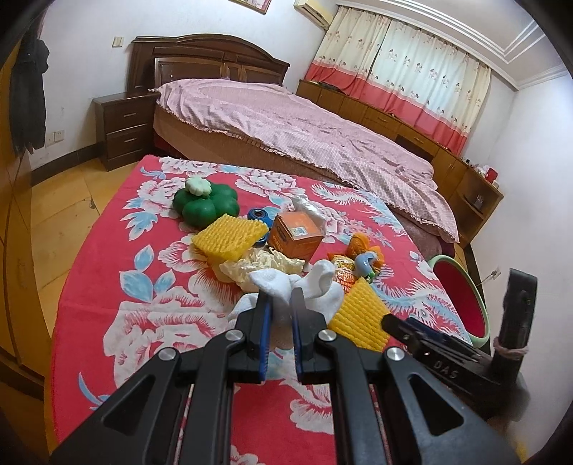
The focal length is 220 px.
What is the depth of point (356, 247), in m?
0.29
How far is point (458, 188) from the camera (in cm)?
197.6
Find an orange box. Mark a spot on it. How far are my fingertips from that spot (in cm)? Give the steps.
Where the fingertips would meet: at (283, 294), depth ~ 13.1 cm
Orange box: at (295, 234), depth ~ 23.6 cm
Ahead = object depth - fingertip depth = 23.6 - 13.1 = 10.5 cm
Right of the fingertips ~ 1.3 cm
Down from the fingertips ~ -3.7 cm
Straight-line distance = sqrt(ahead**2 + right**2 + down**2) = sqrt(10.5**2 + 1.3**2 + (-3.7)**2) = 11.2 cm
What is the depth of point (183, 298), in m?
0.20
